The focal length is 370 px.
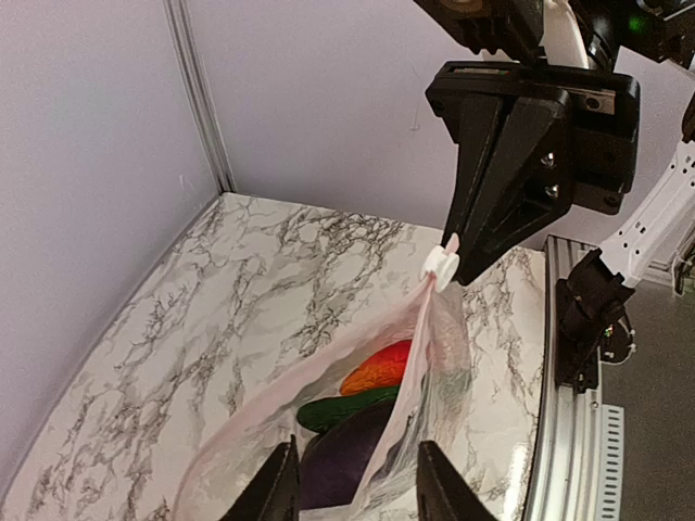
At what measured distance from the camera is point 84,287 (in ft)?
1.702

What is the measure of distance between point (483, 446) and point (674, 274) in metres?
0.542

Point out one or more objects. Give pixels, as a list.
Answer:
- food (358, 417)
- bag (434, 358)

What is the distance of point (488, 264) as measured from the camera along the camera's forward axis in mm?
141

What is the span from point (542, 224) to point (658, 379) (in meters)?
0.510

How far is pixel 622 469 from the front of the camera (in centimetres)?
34.4

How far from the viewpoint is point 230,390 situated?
478 millimetres

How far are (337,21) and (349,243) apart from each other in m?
0.389

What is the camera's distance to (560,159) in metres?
0.132

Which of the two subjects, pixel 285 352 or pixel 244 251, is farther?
pixel 244 251

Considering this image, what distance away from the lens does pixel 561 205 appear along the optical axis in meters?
0.150

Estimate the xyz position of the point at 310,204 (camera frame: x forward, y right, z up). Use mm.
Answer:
(801, -98, 140)

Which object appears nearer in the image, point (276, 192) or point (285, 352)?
point (285, 352)

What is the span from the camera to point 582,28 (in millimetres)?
136

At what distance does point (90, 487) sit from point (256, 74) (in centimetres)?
74.7

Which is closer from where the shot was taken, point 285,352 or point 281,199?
point 285,352

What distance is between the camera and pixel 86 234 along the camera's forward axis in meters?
0.507

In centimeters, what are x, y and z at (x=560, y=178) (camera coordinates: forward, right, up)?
(13.9, 9.0, 3.9)
